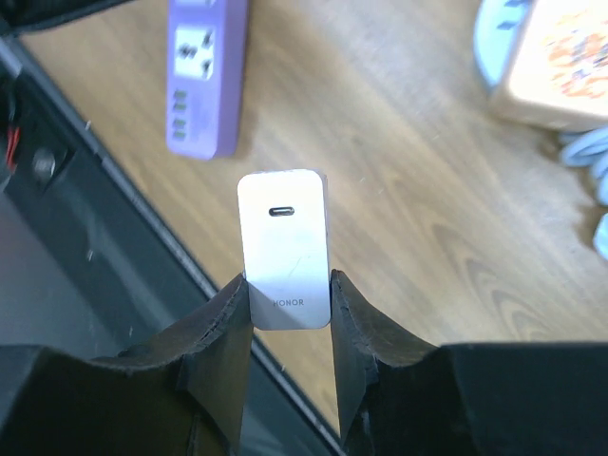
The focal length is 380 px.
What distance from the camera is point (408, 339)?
3.19 inches

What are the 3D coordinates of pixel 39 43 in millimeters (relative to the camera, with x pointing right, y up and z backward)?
(-273, 192, -381)

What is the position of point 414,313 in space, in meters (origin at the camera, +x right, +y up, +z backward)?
(0.086, -0.065, -0.297)

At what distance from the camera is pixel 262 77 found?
307 mm

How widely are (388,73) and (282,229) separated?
7.85 inches

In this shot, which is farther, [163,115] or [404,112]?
[163,115]

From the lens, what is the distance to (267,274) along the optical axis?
13.0 centimetres

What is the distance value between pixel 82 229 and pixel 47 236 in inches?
2.18

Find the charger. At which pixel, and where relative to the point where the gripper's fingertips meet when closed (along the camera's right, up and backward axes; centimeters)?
(283, 249), offset (-0.2, 1.3, 2.1)

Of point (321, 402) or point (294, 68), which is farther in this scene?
point (321, 402)

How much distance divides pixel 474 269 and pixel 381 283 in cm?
7.0

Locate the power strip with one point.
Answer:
(206, 77)

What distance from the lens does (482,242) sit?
0.892 ft

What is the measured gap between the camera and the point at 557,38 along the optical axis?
0.165 meters

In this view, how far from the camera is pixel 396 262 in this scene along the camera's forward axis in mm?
295

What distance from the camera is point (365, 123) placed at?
0.286 m

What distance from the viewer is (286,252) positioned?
12.8 cm

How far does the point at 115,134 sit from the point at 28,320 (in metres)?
0.269

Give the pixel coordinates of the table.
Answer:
[408, 210]

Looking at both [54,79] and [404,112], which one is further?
[54,79]
